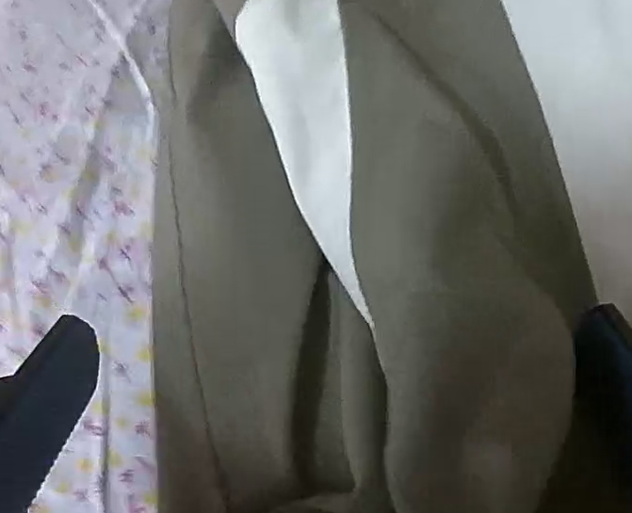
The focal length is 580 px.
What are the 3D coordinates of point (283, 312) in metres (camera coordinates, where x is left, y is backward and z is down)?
(0.006, -0.113, 0.011)

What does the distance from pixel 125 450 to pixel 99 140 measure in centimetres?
10.0

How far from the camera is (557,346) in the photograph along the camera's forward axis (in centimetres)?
8.9

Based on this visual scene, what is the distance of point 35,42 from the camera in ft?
0.649

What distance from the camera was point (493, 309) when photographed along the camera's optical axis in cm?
9.1

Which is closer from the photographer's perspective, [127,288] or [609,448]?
[609,448]

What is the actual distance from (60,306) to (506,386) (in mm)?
119

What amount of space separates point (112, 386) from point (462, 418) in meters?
0.094

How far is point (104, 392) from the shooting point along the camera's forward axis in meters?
0.142

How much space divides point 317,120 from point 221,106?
28 mm

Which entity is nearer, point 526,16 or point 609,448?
point 609,448

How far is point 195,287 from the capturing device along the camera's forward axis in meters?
0.115

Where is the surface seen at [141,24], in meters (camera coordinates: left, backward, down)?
(0.069, -0.207, -0.089)

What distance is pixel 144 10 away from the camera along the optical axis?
0.211 metres

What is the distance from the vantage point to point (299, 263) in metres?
0.115

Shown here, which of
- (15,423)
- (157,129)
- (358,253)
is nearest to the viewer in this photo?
(15,423)

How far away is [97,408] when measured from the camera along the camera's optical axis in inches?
5.50

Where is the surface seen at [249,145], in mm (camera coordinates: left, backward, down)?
(14, -122, -24)

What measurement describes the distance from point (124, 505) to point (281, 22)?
118mm

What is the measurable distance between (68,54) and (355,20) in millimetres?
138

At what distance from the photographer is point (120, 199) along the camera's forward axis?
17.0cm

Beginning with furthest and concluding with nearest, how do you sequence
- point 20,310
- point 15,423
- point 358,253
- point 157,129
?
point 157,129
point 20,310
point 358,253
point 15,423

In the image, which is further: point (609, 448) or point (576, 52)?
point (576, 52)
